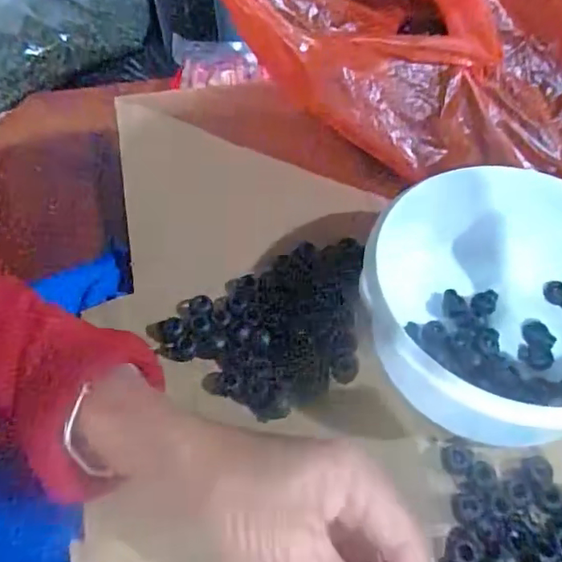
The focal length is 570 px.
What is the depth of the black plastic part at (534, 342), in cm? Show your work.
Endpoints: (536, 320), (537, 371)
Actual size ≈ 3.2 cm
Apparent size = √((537 - 536)² + (371 - 320)²) = 51 px
Depth = focal length × actual size / apparent size = 570 × 3.2 / 51 = 35.8 cm
